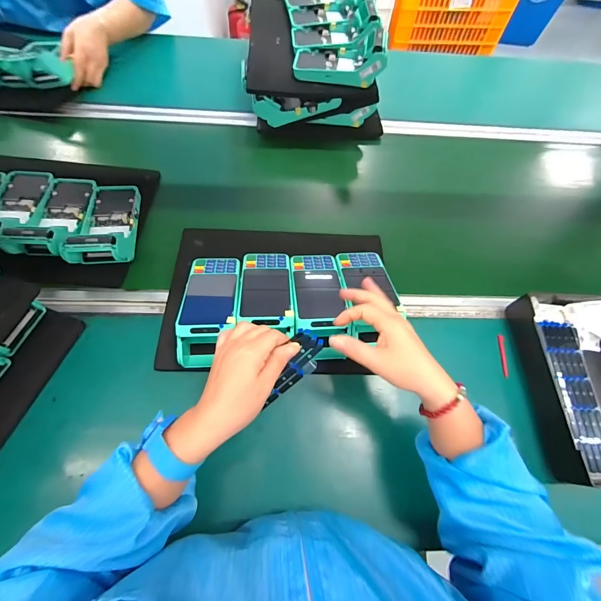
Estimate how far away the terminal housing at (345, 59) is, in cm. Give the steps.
Edge pixels: (295, 77), (387, 55)
Actual span parallel to the image plane ≈ 17.7 cm
Span in the image = √((387 - 295)² + (77 - 55)²) = 95 px
Focal length ≈ 320 px
Distance = focal length × actual span / span in the image = 320 × 17.7 / 95 = 59.6 cm
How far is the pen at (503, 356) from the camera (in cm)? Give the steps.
Edge pixels: (500, 334), (506, 378)
Actual span parallel to the image plane ≈ 6.8 cm
Span in the image = √((506 - 500)² + (378 - 334)²) = 44 px
Distance = focal length × actual span / span in the image = 320 × 6.8 / 44 = 49.5 cm
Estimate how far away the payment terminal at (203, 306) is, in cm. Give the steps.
Edge pixels: (211, 257), (201, 368)
Actual span parallel to the image plane ≈ 15.9 cm
Span in the image = √((211 - 201)² + (368 - 257)²) = 111 px
Distance = focal length × actual span / span in the image = 320 × 15.9 / 111 = 45.8 cm
